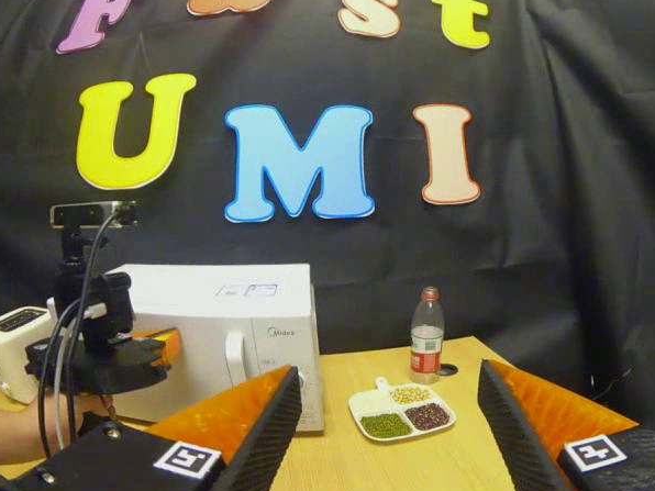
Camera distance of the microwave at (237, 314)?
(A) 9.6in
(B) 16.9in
(B)
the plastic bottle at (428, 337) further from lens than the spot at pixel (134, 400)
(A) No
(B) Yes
(B)
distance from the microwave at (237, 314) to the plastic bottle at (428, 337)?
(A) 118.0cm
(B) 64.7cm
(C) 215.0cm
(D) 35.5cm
(D)
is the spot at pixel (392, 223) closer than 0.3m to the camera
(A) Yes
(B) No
(B)
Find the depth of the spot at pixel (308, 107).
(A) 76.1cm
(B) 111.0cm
(A)
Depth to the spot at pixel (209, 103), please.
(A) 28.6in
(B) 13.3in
(A)
